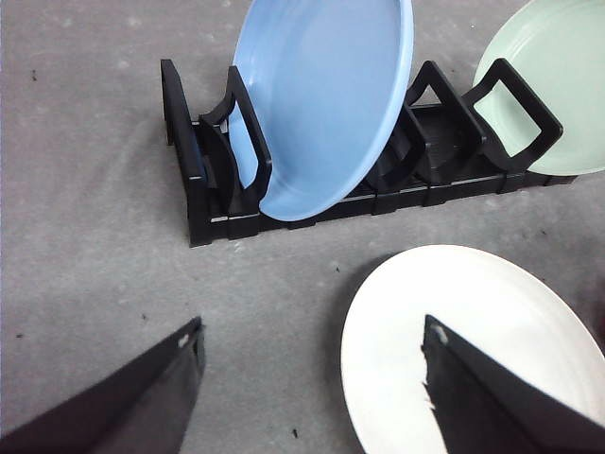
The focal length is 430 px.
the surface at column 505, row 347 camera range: 33 cm.
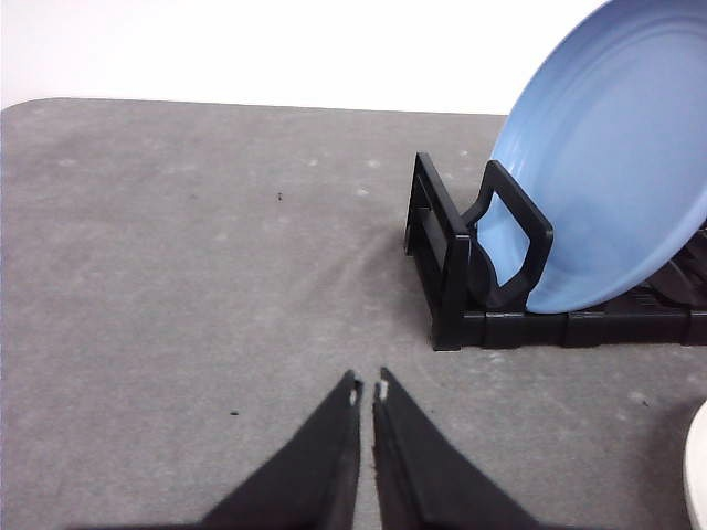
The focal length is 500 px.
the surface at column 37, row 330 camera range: 29 cm.
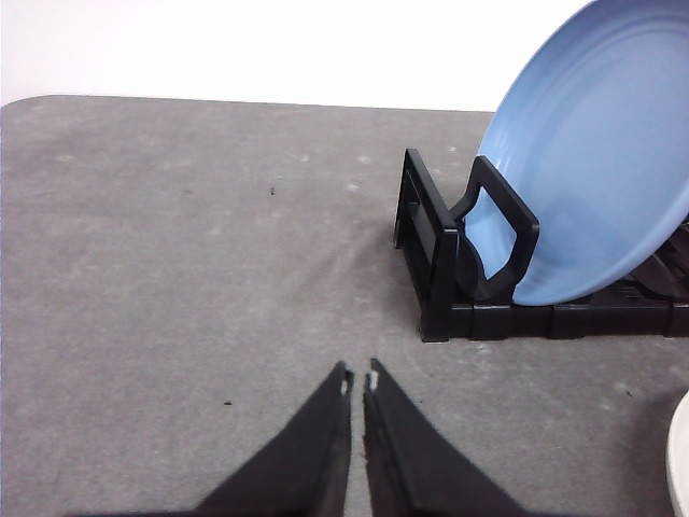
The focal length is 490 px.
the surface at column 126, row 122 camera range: 59 cm.
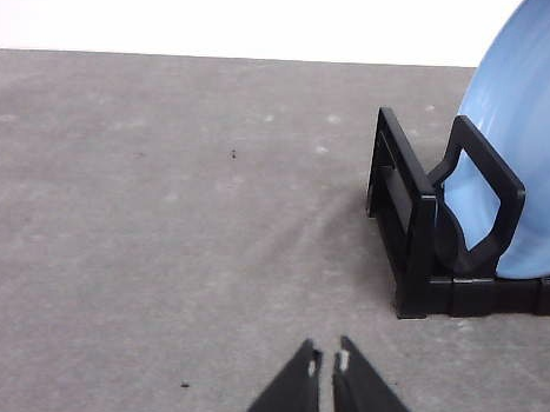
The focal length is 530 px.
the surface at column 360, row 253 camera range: 35 cm.
